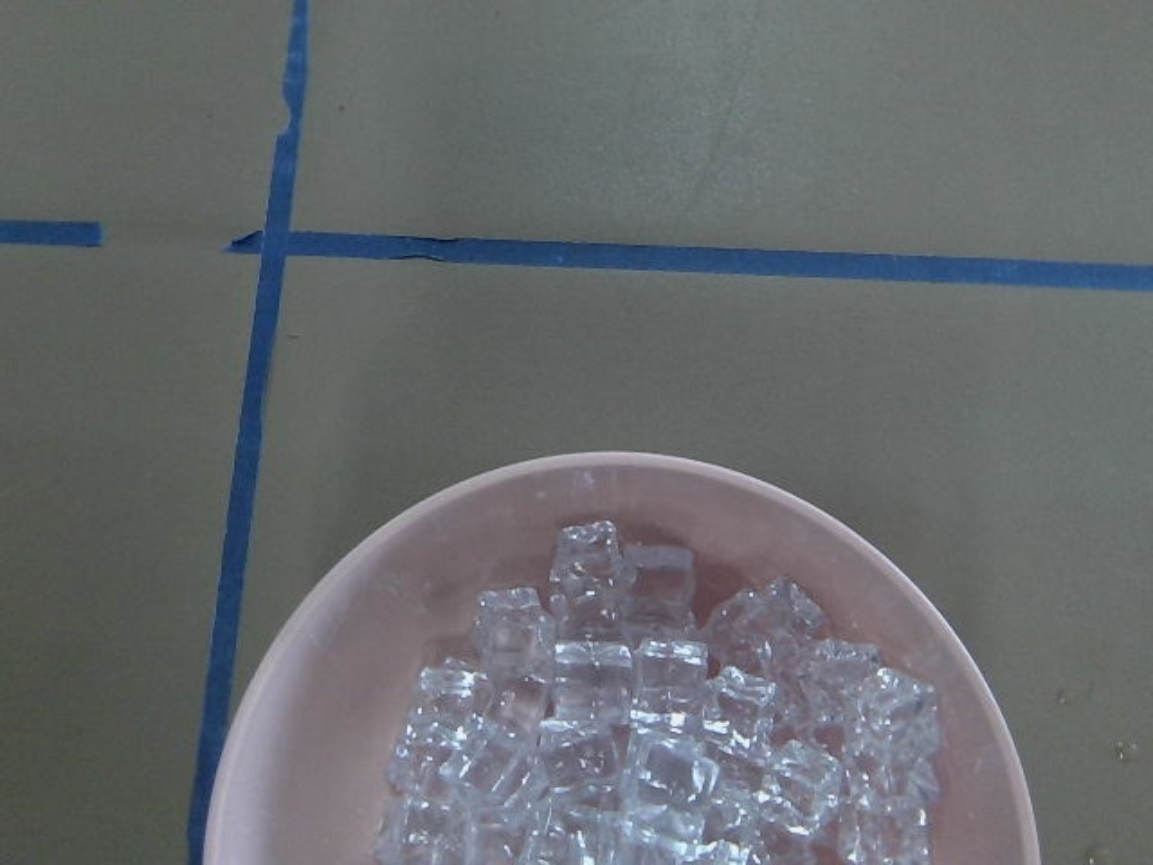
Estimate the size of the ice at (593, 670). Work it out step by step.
True size ≈ 2.3 cm
Endpoints: (593, 642), (593, 719)
Size in the image = 719 - 642 = 77 px
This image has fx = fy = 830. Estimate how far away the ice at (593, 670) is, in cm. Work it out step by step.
Distance from the camera = focal length × true size / size in the image = 830 × 2.3 / 77 = 24.8 cm
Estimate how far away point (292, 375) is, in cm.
32.7
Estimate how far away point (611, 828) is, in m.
0.241
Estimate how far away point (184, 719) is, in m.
0.311
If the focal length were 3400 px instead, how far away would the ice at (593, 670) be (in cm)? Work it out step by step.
Distance from the camera = focal length × true size / size in the image = 3400 × 2.3 / 77 = 101.6 cm
